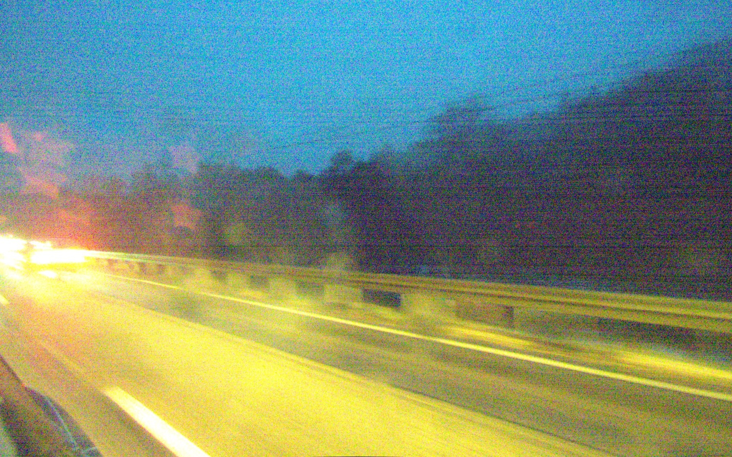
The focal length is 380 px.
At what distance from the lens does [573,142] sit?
84.0 ft

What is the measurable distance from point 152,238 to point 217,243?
9.16 meters

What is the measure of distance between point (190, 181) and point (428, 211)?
60.6m

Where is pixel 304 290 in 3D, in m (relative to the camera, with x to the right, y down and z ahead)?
(-4.29, 4.65, 28.90)

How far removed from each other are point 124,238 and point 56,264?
170 ft

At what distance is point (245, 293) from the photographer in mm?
33262

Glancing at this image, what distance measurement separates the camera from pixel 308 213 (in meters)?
61.5

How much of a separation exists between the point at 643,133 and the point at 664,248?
7561mm

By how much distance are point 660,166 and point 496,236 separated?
11922mm

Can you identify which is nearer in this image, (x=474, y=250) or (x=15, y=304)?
(x=15, y=304)

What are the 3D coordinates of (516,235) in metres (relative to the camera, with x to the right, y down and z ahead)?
(14.37, 0.78, 35.04)

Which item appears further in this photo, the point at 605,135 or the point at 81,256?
the point at 605,135

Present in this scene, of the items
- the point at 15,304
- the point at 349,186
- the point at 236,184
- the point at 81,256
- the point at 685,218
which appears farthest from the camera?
the point at 236,184

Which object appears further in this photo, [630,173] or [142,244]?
[142,244]

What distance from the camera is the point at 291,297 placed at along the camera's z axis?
29.6 m

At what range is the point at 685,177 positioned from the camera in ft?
64.5

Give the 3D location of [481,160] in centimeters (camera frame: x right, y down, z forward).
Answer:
(884, -472, 2773)

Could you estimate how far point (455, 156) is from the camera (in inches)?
1141

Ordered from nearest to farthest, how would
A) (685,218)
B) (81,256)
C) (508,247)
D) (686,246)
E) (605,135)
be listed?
(81,256), (686,246), (685,218), (605,135), (508,247)

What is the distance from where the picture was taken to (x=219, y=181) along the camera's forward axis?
251 feet

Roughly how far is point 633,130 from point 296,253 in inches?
1441

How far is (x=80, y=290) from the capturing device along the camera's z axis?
34.2 feet

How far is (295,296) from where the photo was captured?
96.6ft
